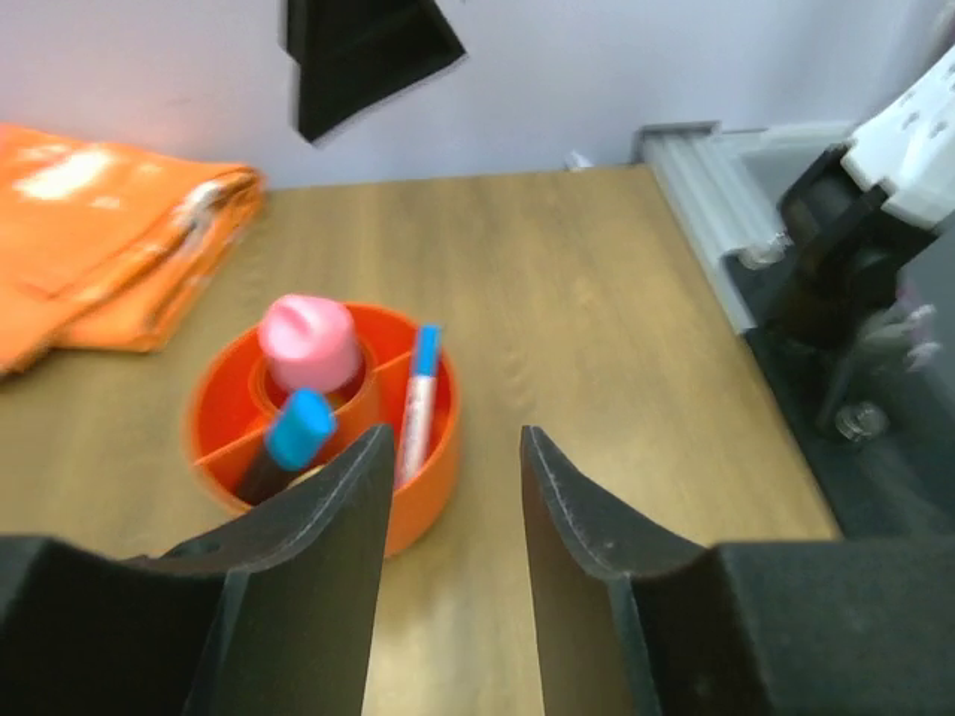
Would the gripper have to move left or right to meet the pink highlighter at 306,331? Left.
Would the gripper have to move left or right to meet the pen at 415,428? Left.
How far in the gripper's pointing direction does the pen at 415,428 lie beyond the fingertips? 4.0 in.
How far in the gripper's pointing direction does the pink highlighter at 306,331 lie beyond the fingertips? 4.0 in.
